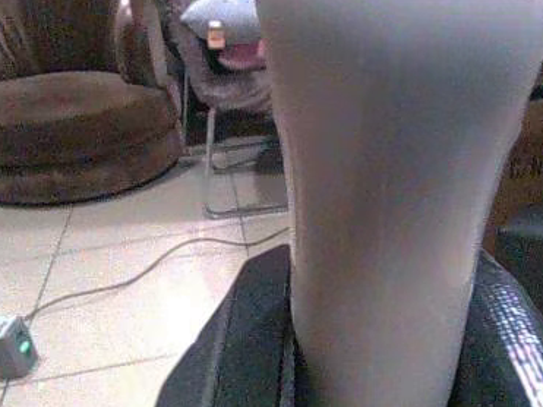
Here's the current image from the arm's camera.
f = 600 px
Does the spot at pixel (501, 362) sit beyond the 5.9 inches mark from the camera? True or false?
false
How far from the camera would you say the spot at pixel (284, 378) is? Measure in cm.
6.3
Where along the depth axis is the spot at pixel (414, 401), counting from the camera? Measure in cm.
6.7
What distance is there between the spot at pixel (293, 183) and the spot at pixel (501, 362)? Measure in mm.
29
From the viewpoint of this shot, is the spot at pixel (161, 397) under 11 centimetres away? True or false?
true
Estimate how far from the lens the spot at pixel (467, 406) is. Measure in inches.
2.5
